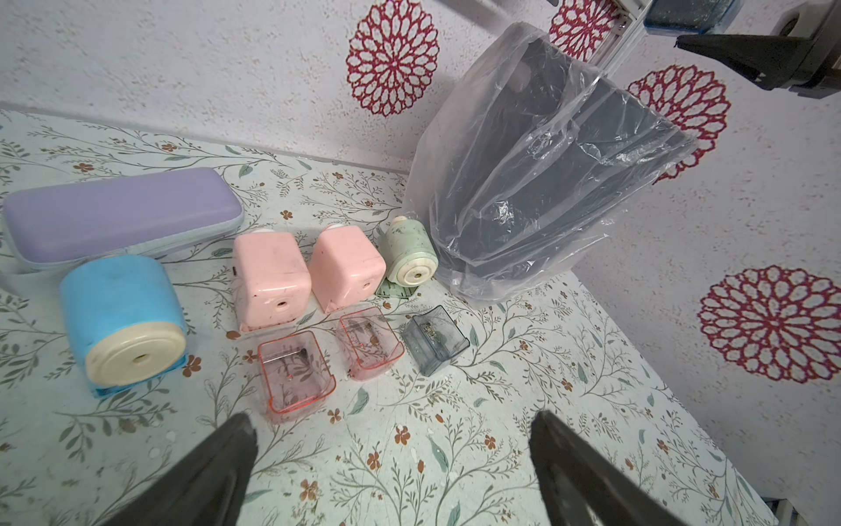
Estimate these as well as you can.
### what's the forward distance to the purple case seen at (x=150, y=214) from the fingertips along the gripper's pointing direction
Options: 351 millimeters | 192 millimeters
192 millimeters

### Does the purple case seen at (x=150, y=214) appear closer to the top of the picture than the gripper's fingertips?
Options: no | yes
yes

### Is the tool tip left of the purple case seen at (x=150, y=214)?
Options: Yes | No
No

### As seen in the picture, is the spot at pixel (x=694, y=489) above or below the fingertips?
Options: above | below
below

